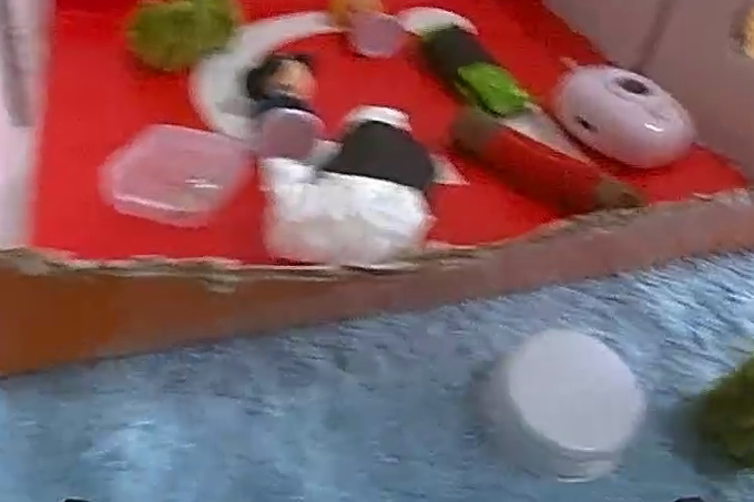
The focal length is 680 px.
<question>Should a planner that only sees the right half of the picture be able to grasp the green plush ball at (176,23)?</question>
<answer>No</answer>
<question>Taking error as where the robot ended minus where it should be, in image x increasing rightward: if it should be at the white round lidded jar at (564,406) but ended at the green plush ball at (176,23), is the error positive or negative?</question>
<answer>Negative</answer>
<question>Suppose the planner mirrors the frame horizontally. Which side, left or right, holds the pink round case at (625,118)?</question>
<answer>Left</answer>
